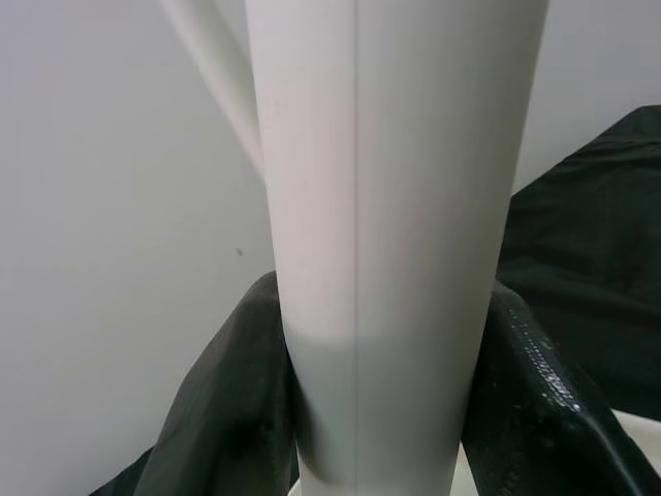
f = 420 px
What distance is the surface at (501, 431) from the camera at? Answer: ~61 mm
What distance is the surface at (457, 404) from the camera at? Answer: ~68 mm
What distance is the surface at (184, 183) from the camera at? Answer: ~408 mm
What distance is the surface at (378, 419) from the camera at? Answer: ~65 mm
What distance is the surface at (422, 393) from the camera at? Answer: ~63 mm
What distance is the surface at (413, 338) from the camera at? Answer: ~58 mm
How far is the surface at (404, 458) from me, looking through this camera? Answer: ~70 mm
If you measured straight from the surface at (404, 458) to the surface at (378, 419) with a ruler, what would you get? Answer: ~11 mm
